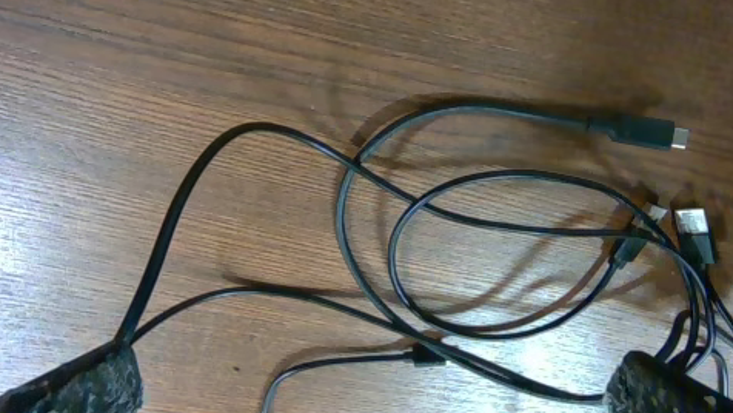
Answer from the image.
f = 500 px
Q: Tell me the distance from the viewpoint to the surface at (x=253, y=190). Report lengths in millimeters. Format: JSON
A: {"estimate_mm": 216}
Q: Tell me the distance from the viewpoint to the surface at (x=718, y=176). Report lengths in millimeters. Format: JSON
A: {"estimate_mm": 222}
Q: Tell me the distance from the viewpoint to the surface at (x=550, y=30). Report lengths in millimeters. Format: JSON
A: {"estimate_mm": 193}
